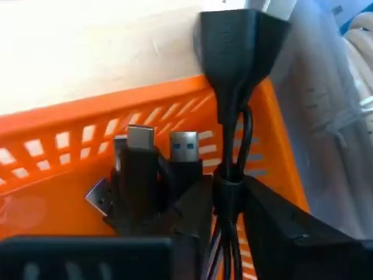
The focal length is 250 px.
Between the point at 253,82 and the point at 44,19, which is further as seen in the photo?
the point at 44,19

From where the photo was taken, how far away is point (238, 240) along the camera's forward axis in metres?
0.097

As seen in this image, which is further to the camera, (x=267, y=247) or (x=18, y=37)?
(x=18, y=37)

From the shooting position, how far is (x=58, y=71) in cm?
11.2

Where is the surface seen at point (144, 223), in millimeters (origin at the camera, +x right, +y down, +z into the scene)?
(-16, 32, 98)

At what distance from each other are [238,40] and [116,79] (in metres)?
0.065

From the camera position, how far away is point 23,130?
6.5 cm

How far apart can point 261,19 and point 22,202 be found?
0.110 m

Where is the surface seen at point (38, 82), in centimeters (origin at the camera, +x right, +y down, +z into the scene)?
(-6.1, -2.4, 10.8)

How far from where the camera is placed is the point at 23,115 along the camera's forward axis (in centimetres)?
6.5

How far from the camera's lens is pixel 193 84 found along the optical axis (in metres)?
0.090

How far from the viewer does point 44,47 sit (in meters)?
0.110

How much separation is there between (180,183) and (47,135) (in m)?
0.050

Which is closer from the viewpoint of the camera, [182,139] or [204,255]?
[204,255]

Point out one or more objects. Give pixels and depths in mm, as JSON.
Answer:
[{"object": "black connector", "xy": [232, 48], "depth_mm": 85}]

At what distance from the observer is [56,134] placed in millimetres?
75

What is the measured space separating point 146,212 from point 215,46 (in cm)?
6.7

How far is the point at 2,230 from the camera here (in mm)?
97
